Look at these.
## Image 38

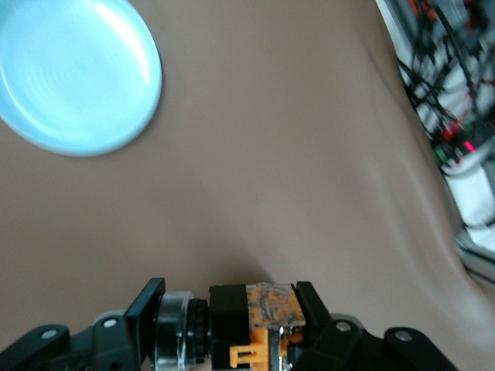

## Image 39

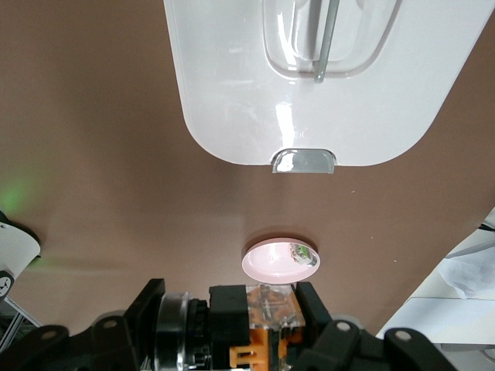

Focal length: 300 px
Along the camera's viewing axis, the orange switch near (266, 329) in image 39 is 0.120 metres out.
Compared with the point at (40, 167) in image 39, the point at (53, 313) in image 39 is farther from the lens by 0.438 metres.
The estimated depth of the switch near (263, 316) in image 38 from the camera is 0.125 metres.
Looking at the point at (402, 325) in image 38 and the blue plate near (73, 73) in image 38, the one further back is the point at (402, 325) in image 38.
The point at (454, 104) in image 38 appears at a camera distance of 0.402 metres.
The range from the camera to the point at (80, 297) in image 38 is 0.385 metres.
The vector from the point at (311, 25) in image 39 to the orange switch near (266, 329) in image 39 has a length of 0.208 metres.
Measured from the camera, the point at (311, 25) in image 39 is 0.220 metres away.
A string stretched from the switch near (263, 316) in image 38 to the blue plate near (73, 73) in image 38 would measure 0.344 metres.
